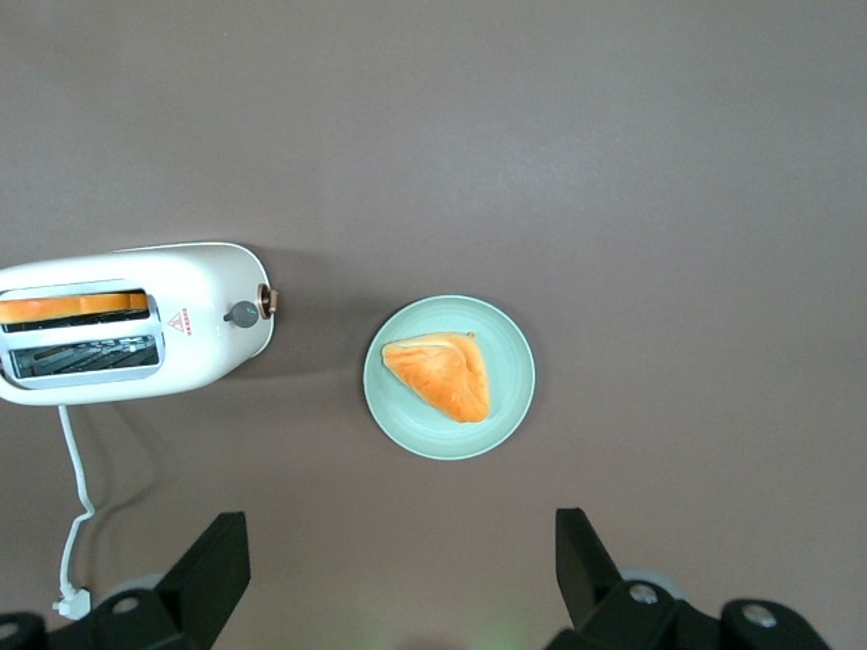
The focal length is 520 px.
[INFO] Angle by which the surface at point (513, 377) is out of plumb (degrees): 80°
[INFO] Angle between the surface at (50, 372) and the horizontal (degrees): 32°
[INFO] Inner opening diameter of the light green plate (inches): 7.2 in
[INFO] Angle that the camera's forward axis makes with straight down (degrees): 10°
